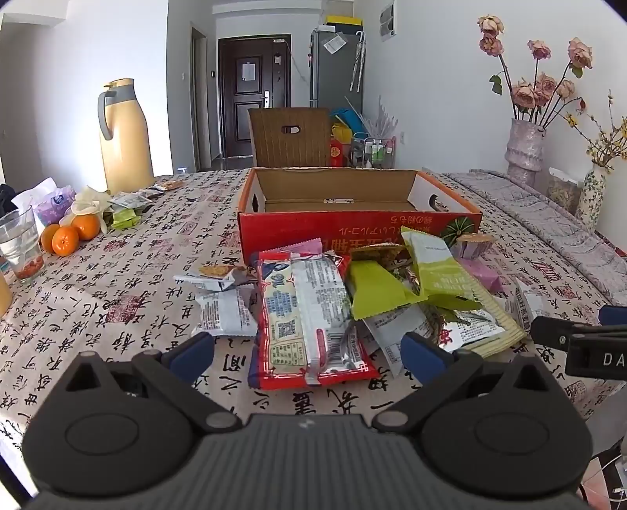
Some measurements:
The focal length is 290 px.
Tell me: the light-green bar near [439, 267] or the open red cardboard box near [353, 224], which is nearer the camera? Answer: the light-green bar
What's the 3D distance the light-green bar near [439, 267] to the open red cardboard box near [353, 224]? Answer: about 11.9 cm
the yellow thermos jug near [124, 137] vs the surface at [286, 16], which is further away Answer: the surface at [286, 16]
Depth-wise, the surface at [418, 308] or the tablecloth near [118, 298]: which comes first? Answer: the surface at [418, 308]
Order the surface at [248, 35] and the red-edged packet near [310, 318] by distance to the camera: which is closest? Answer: the red-edged packet near [310, 318]
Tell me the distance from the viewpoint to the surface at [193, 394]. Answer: about 6.5 cm
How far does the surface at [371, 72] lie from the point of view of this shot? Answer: about 241.2 cm
